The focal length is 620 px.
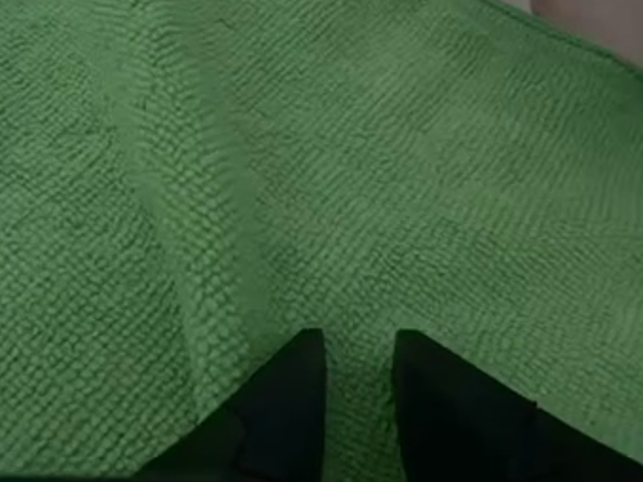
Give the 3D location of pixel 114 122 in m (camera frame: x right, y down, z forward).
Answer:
(-0.043, -0.024, 0.127)

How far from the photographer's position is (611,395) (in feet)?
0.400

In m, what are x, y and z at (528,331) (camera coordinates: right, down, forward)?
(0.043, 0.019, 0.127)

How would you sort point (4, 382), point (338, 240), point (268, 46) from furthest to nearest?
point (268, 46) → point (338, 240) → point (4, 382)

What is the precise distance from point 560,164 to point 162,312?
10.2 centimetres

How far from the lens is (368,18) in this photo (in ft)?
0.538

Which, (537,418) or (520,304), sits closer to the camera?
(537,418)

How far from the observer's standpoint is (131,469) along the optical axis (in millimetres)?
96

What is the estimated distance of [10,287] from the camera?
109mm

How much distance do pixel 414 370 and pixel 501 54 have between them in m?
0.109

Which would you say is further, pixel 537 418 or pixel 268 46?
pixel 268 46

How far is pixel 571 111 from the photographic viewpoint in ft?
0.531

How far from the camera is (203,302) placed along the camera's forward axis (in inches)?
4.20

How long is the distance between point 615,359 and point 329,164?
0.241 ft

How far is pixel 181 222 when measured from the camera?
11.3 cm

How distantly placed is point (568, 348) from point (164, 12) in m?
0.113

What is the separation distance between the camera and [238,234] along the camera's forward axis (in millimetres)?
115

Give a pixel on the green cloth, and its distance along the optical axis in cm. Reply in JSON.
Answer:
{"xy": [346, 298], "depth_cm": 12.1}
